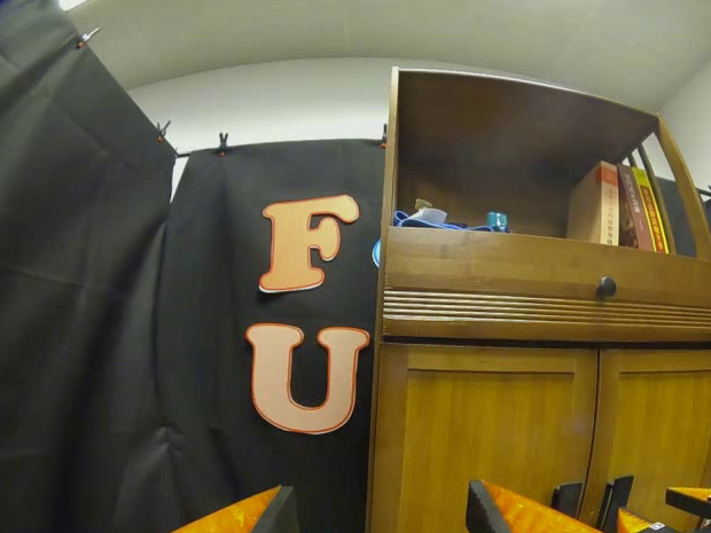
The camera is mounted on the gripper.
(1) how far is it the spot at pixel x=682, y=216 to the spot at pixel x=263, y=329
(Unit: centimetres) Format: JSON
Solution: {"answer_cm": 143.2}
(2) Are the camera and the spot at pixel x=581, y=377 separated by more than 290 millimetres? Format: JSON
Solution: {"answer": true}
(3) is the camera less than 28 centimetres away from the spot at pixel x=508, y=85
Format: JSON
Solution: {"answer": false}
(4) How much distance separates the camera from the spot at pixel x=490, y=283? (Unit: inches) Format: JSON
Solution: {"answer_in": 16.3}
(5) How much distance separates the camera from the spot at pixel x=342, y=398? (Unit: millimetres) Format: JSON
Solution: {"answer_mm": 829}
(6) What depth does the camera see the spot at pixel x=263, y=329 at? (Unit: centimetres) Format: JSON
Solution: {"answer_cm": 92.0}
